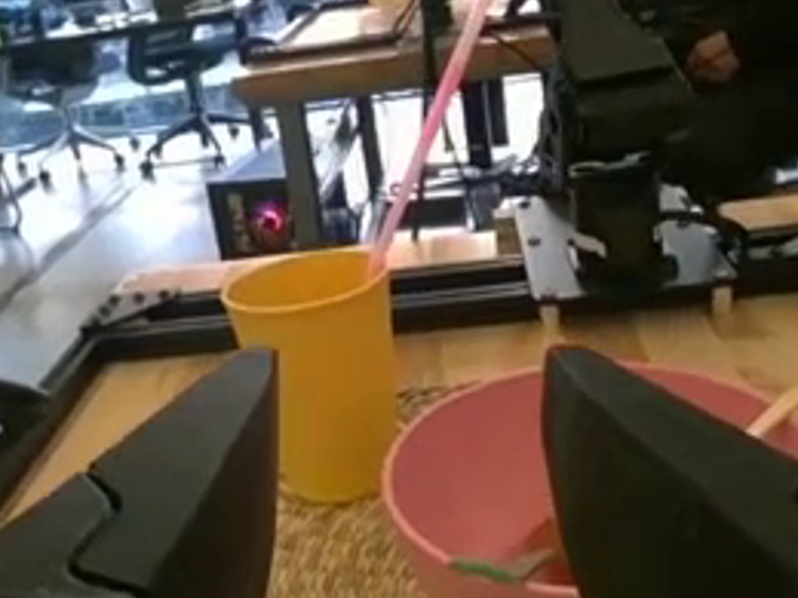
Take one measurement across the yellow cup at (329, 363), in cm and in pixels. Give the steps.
Physical size ≈ 12.3 cm
Endpoints: (294, 254), (371, 494)
Size in the image = √((371 - 294)² + (494 - 254)²) = 252 px
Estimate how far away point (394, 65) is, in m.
1.899
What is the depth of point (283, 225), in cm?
261.2
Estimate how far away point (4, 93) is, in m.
4.574
